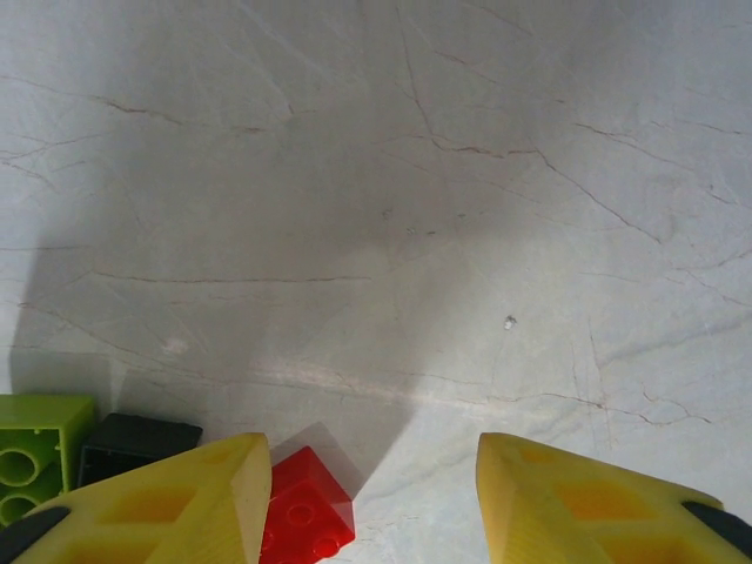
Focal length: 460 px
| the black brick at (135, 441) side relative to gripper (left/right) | left |
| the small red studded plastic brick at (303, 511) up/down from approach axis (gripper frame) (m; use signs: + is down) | 0.07 |
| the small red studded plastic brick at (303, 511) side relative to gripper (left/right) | left |
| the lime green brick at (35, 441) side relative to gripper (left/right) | left |
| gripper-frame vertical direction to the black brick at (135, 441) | down |
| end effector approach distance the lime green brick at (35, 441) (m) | 0.04 |
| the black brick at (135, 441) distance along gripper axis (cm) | 4 |
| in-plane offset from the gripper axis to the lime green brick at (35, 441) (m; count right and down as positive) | -0.10, 0.03 |
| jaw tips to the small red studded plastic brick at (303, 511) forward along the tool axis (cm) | 4 |
